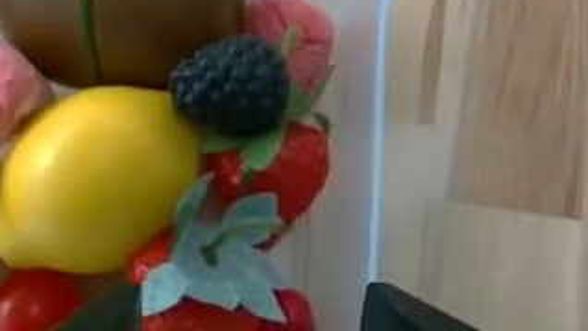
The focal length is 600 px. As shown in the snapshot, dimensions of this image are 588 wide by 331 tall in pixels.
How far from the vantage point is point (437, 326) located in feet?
0.292

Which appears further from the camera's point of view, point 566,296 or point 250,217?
point 566,296

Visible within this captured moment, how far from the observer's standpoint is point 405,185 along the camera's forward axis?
174mm

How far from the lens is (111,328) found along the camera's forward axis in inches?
3.09

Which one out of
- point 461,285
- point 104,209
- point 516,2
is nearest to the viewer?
point 104,209

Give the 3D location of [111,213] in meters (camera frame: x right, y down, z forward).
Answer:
(-0.040, 0.011, 0.128)

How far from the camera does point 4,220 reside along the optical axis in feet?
0.420

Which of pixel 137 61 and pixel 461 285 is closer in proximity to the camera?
pixel 137 61

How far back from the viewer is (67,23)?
132 millimetres

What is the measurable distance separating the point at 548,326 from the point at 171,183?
109mm

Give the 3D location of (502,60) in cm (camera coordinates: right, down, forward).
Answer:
(6.0, -3.0, 18.8)

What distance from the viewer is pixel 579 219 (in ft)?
0.581

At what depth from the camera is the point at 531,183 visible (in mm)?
178

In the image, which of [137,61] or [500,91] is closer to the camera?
[137,61]

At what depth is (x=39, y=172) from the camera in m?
0.124

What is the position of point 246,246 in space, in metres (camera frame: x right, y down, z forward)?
(-0.011, 0.019, 0.139)

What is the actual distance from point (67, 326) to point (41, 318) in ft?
0.202

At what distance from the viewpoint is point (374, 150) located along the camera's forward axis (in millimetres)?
177

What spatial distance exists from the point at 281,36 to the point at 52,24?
0.054 meters

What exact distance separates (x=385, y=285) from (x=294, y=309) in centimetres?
3.7

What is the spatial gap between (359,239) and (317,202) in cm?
1.6

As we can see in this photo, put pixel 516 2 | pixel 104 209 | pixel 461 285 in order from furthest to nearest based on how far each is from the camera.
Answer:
pixel 516 2 → pixel 461 285 → pixel 104 209

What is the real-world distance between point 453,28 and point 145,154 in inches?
4.18
